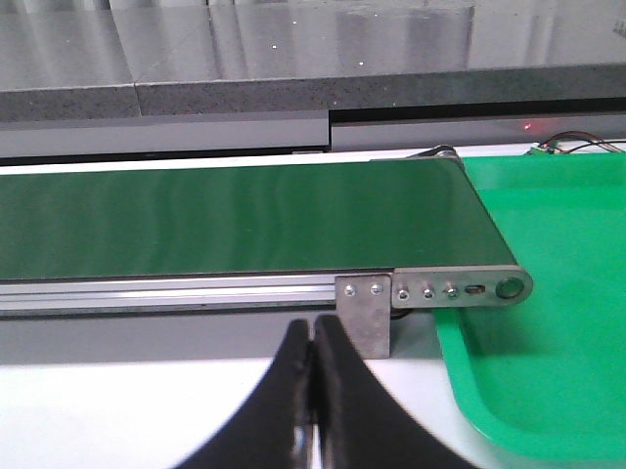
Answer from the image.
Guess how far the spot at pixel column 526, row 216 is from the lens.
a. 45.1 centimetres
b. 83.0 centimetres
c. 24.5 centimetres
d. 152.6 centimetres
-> a
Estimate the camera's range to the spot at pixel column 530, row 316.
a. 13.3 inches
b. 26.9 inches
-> a
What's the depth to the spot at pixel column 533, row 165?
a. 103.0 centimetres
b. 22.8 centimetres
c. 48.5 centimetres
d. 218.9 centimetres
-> c
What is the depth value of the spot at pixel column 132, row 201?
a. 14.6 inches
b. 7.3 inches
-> a
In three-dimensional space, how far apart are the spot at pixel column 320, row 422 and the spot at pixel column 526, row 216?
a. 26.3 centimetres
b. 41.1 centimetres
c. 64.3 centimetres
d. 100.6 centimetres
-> b
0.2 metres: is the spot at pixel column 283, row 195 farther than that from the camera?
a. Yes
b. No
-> a
